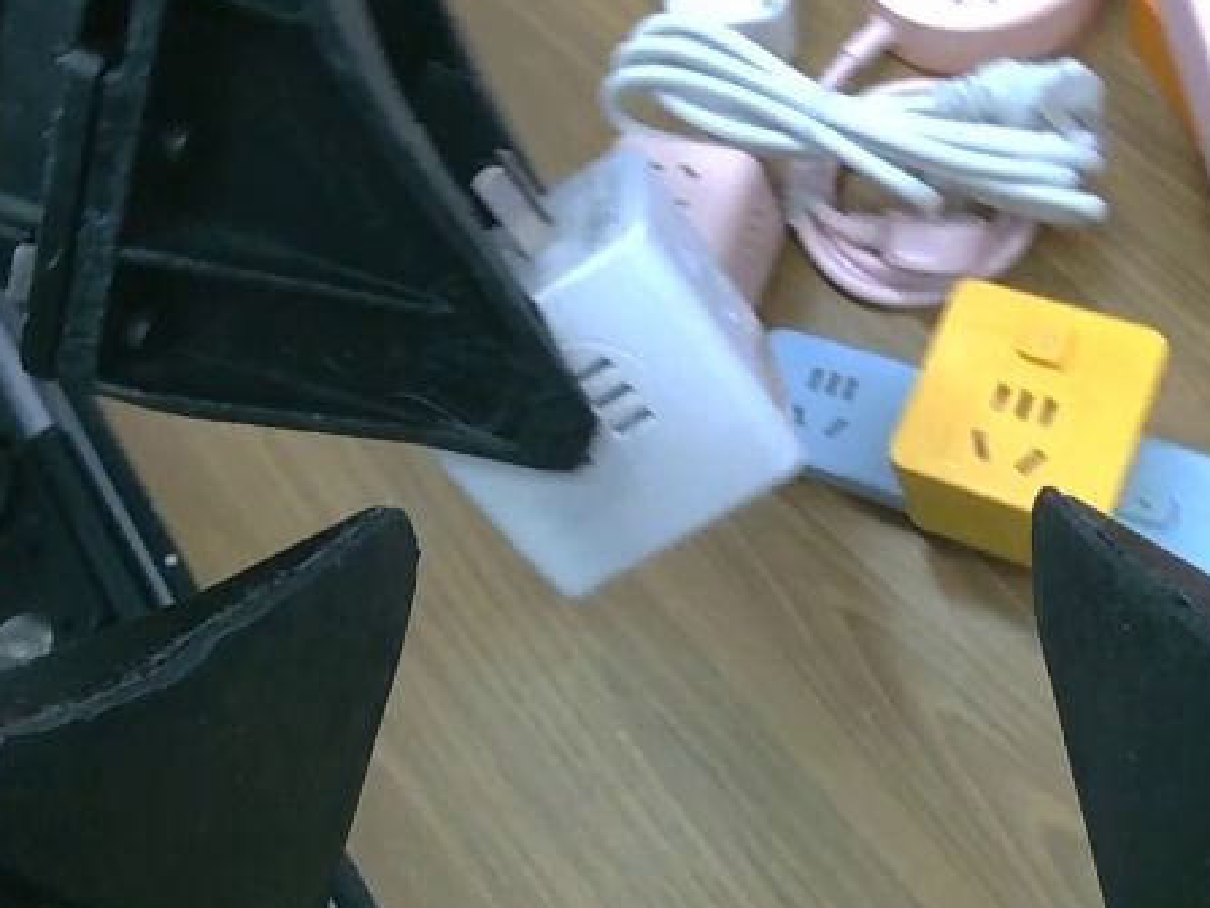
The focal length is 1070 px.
> If a detector's box slid from the yellow cube socket onto the pale blue power strip by mistake, did it slide right or left?
Left
> To slide the yellow cube socket toward the pale blue power strip, which way should I push it, right or left, from the camera's view?
Left
